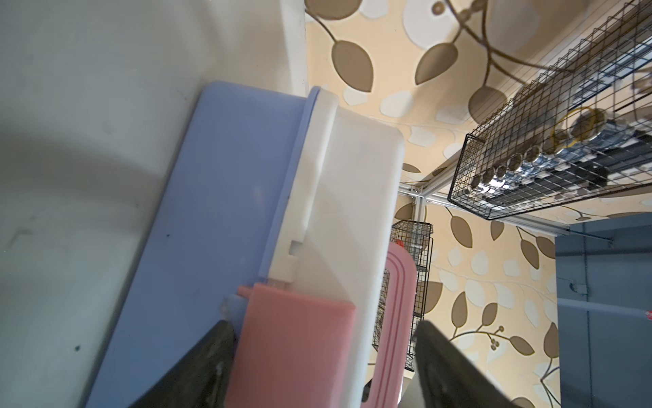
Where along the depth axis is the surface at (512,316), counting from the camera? 757 millimeters
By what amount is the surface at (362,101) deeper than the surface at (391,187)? 384 millimeters
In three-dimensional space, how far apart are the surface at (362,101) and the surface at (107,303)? 496 millimeters
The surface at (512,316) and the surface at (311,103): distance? 986 millimeters
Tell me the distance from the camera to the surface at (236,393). 87 millimeters
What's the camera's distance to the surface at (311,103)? 113 millimeters
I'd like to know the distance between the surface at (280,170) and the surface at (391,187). 55 millimeters
